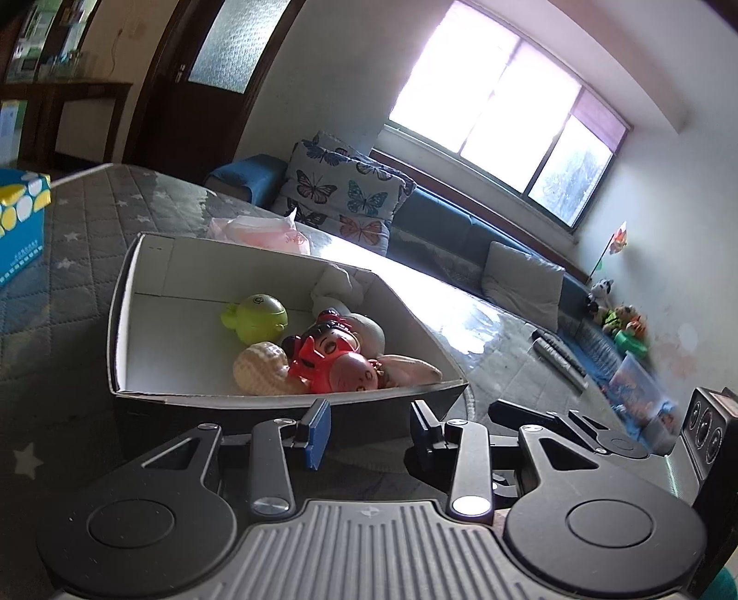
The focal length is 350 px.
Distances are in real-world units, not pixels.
How far off is point (280, 138) from point (400, 170)?
Answer:
0.83 m.
does the camera sit more than 1 m from point (520, 180)
Answer:
Yes.
Point (167, 429) or point (373, 417): which one is nearer the camera?
Answer:
Point (167, 429).
how much behind point (245, 220) is point (280, 138)
Answer:
1.42 m.
Estimate, in the real 3D scene, the distance from point (167, 429) to point (291, 145).
Answer:
2.03 m.
How far does the camera sit from point (400, 170)?
Answer:
2.16 m.
